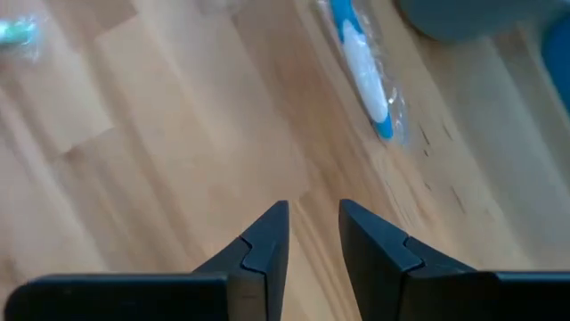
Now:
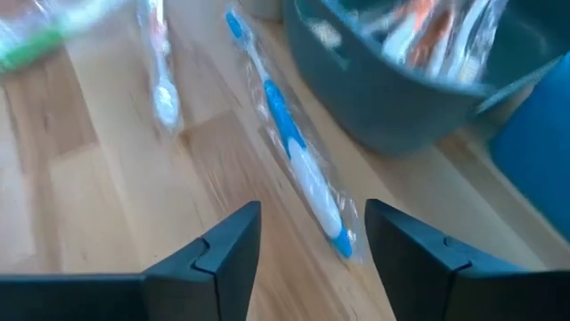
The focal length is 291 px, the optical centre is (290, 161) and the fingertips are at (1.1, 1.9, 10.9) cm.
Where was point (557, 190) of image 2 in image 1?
out of view
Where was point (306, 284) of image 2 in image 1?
[350, 160]
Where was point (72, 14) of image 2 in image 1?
out of view
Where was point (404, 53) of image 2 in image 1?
out of view
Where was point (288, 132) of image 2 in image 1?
[342, 12]
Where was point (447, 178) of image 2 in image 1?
[492, 73]
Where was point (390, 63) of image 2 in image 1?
out of view
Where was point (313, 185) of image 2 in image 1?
[365, 73]
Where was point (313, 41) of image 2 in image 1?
out of view
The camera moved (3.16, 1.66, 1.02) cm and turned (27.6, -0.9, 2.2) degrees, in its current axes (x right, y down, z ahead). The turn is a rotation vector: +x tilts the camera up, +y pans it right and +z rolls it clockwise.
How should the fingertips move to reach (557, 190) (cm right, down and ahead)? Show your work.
Same point in image 1: out of view, so can't triangulate
Depth by eye ≈ 14.6 cm
Right of the camera = (x - centre x) * depth / focal length = (557 - 290) * 14.6 / 291 = 13.4 cm
Down from the camera = (y - centre y) * depth / focal length = (190 - 161) * 14.6 / 291 = 1.5 cm
From the fingertips = (right, down, depth) - fingertips = (13.4, 1.5, 14.6) - (1.1, 1.9, 10.9) = (12.3, -0.4, 3.7) cm
Would closing now pinch that exact spot? no
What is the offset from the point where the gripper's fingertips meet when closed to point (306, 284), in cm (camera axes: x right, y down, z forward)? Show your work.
Same point in image 1: (350, 160)
Lens distortion: small
Corrected for the turn = (350, 160) rotated by (-27.6, 0.9, -2.2) degrees = (366, 309)
Shift in x = 366 - 306 = 60 px
Pixels from centre = 366 - 290 = 76 px
Depth = (focal length * move right - pixels from centre * move ahead) / shift = (291 * 3.16 - 76 * 1.02) / 60 = (919.56 - 77.52) / 60 = 842.04 / 60 = 14.0 cm
Right of the camera = (x - centre x) * depth / focal length = (306 - 290) * 14.0 / 291 = 0.8 cm
Down from the camera = (y - centre y) * depth / focal length = (284 - 161) * 14.0 / 291 = 5.9 cm
From the fingertips = (right, down, depth) - fingertips = (0.8, 5.9, 14.0) - (1.1, 1.9, 10.9) = (-0.3, 4.0, 3.1) cm
Would closing now pinch that exact spot? no
